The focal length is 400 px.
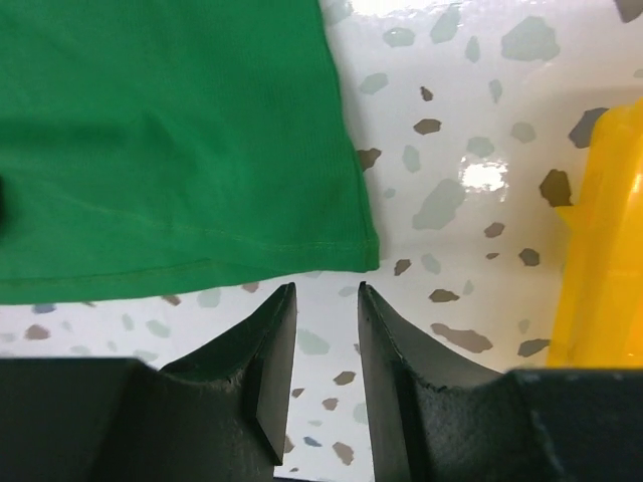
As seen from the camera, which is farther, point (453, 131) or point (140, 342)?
point (140, 342)

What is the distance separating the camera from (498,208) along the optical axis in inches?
6.58

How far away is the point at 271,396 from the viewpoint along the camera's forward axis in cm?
9.1

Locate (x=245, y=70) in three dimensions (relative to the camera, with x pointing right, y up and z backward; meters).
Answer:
(-0.034, 0.071, -0.158)

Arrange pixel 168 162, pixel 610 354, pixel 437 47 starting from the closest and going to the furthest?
1. pixel 610 354
2. pixel 437 47
3. pixel 168 162

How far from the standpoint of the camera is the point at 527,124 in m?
0.151

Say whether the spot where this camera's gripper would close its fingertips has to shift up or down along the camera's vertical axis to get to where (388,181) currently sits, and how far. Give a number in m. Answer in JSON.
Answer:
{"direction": "up", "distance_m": 0.046}

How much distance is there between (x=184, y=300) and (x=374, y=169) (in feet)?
0.425

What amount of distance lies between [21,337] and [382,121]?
0.273 meters

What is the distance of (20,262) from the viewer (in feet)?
0.756

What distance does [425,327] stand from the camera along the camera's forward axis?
0.199m

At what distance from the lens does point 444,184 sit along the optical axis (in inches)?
6.59

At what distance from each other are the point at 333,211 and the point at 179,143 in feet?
0.251

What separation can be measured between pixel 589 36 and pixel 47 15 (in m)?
0.211

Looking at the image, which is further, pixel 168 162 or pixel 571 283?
pixel 168 162

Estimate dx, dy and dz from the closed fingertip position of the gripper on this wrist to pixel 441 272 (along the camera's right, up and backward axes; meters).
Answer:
(0.054, 0.006, -0.035)

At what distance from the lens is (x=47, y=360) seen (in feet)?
0.113

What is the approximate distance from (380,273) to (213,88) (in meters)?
0.110

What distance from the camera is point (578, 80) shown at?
14.2 centimetres

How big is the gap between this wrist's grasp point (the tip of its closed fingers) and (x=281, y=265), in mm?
49

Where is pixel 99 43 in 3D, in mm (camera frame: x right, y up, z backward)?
(-96, 86, -164)

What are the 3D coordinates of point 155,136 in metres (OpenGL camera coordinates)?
(-0.080, 0.051, -0.179)

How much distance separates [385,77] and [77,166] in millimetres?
153

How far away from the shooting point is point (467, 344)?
19.8 cm

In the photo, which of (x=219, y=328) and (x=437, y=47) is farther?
(x=219, y=328)

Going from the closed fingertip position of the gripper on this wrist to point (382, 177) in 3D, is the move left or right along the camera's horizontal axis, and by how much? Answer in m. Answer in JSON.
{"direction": "right", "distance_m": 0.024}

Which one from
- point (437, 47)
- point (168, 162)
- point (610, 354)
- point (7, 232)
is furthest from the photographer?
point (7, 232)
